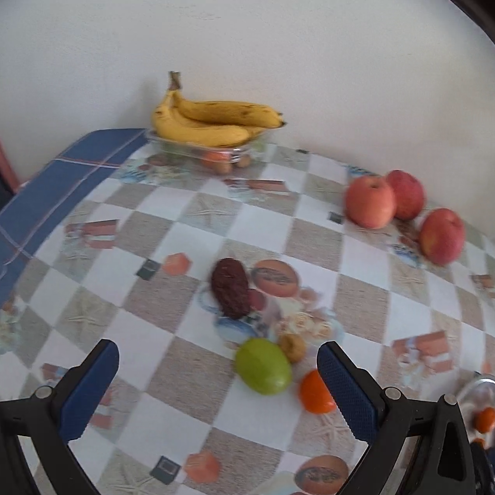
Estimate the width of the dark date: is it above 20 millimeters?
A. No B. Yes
B.
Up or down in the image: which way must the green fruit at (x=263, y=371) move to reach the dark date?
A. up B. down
A.
